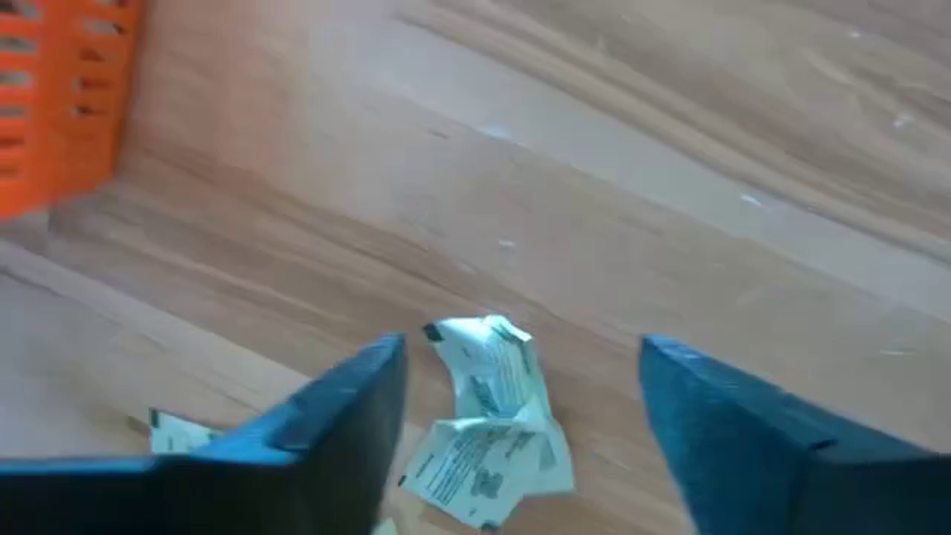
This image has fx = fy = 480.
fingertips to the orange bin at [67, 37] along approach axis: 23 mm
the orange bin lateral side relative to the gripper: left
up/down move to align with the orange bin (tool frame): up by 67 mm
